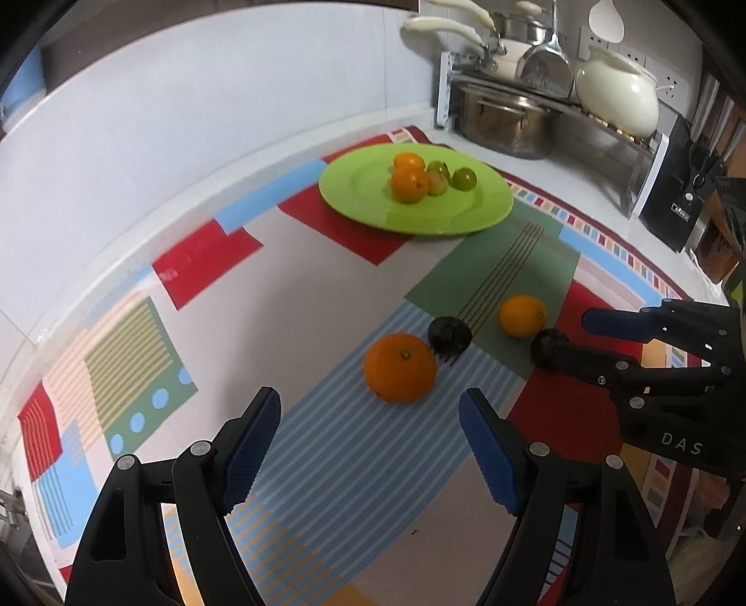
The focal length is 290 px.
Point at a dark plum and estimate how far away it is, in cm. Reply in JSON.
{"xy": [449, 333], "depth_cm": 17.0}
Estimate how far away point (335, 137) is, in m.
0.33
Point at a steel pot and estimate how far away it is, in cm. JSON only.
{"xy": [503, 121], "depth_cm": 34.9}
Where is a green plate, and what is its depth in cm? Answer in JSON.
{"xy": [364, 196], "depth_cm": 29.0}
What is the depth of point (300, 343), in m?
0.20
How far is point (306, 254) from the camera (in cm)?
24.9
